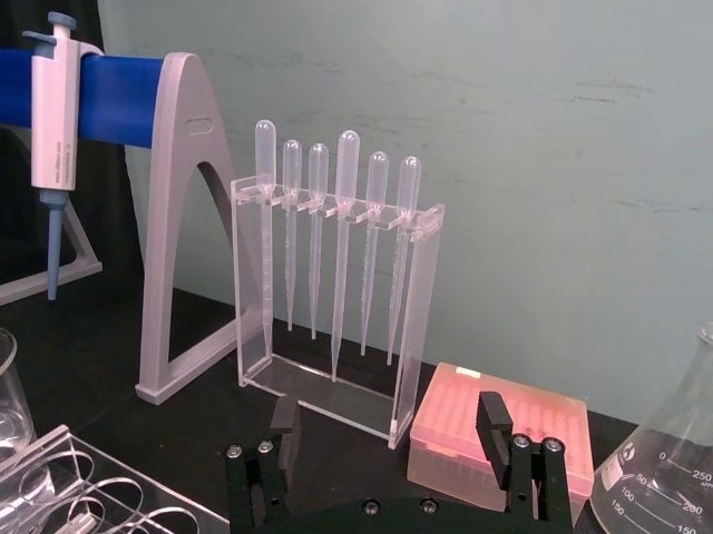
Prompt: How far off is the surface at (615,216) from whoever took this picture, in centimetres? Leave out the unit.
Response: 59.9

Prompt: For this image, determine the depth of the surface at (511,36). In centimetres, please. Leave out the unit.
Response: 57.1

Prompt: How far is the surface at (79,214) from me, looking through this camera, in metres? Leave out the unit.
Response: 0.864

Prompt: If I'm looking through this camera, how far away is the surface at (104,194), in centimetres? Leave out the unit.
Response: 87.5

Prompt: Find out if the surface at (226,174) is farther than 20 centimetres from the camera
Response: yes

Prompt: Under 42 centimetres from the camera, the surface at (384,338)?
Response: no

